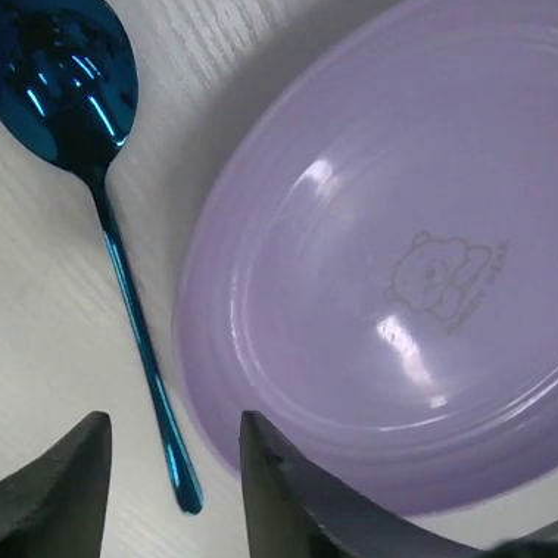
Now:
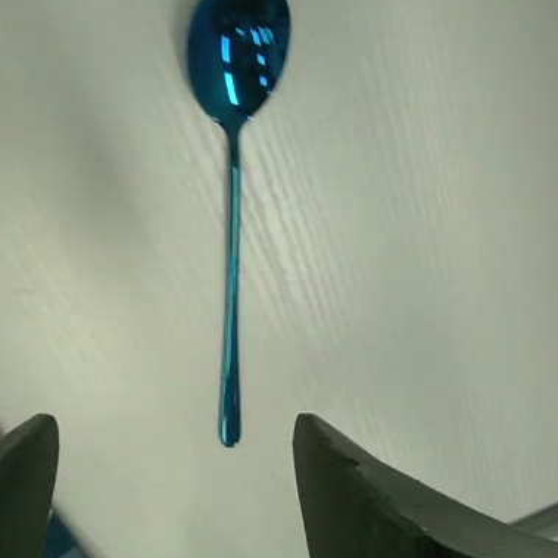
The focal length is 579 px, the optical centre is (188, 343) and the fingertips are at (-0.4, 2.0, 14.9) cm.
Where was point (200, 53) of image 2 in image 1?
[2, 108]
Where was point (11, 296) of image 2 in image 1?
out of view
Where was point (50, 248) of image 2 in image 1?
out of view
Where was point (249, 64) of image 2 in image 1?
[72, 112]
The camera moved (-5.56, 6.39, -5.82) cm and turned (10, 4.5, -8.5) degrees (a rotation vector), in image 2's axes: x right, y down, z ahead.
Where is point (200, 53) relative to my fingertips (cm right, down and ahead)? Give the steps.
Same point in image 1: (2, 108)
Lens distortion: small
Without the rotation = (2, 108) rotated by (-10, -4.5, 8.5) degrees = (-8, 187)
Parallax in x = -8 - 200 = -208 px
Pixels from centre = -8 - 188 = -196 px
Depth = (focal length * move right - pixels from centre * move ahead) / parallax = (579 * (-5.56) - (-196) * (-5.82)) / (-208) = (-3219.24 - 1140.72) / (-208) = -4359.96 / (-208) = 21.0 cm
Right of the camera = (x - centre x) * depth / focal length = (200 - 188) * 21.0 / 579 = 0.4 cm
Down from the camera = (y - centre y) * depth / focal length = (53 - 343) * 21.0 / 579 = -10.5 cm
From the fingertips = (right, down, depth) - fingertips = (0.4, -10.5, 21.0) - (-0.4, 2.0, 14.9) = (0.8, -12.5, 6.1) cm
If I closed now, would that point be between the fingertips? no
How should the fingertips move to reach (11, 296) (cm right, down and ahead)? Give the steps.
Same point in image 1: out of view, so can't triangulate
Depth ≈ 25.3 cm
Right of the camera = (x - centre x) * depth / focal length = (11 - 188) * 25.3 / 579 = -7.7 cm
Down from the camera = (y - centre y) * depth / focal length = (296 - 343) * 25.3 / 579 = -2.1 cm
From the fingertips = (right, down, depth) - fingertips = (-7.7, -2.1, 25.3) - (-0.4, 2.0, 14.9) = (-7.3, -4.1, 10.4) cm
If I closed now, would that point be between the fingertips? no
